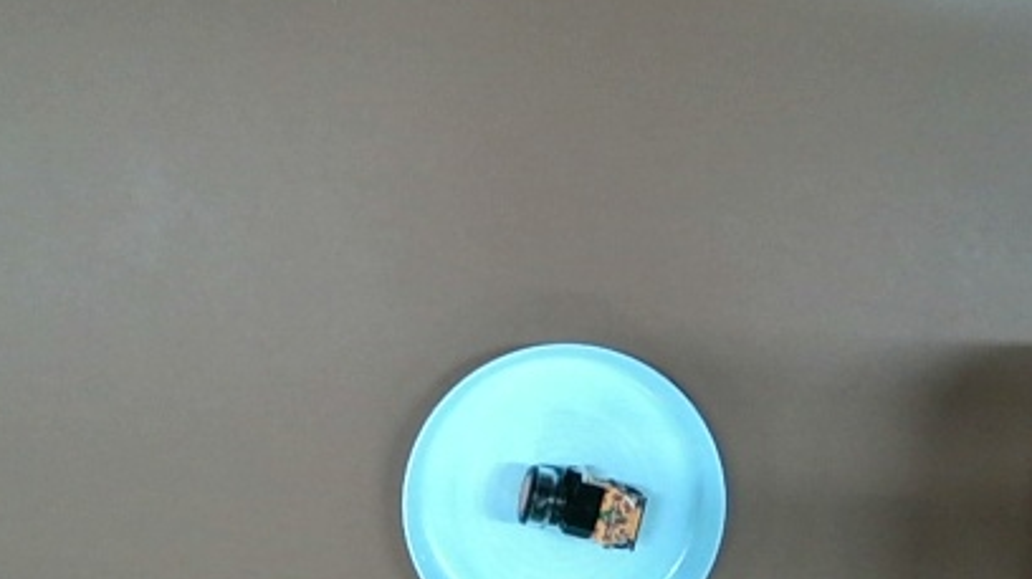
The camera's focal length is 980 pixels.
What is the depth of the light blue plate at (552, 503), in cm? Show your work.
Actual size ≈ 18.7 cm
Opposite edges: (403, 503), (724, 503)
Size in the image = 724 - 403 = 321 px
Depth = focal length · actual size / size in the image = 980 · 18.7 / 321 = 57.1 cm
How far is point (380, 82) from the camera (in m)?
0.57
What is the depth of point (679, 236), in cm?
57.8
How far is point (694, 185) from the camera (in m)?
0.58
